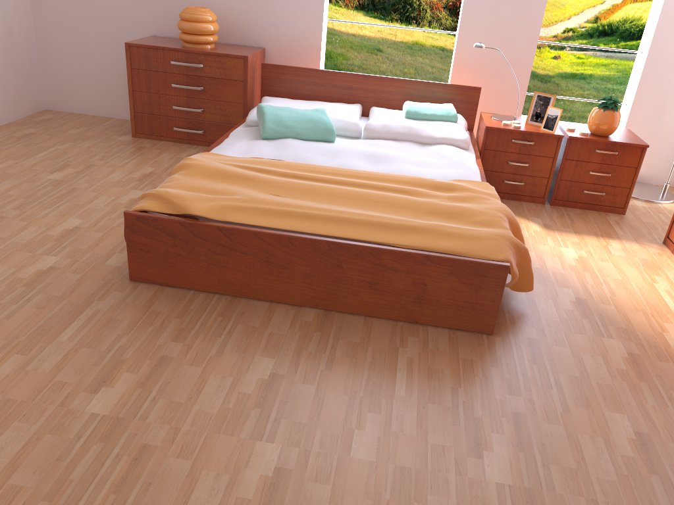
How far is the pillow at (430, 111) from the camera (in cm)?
356.9
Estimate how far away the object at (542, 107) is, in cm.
339.9
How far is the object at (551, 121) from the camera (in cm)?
331.2
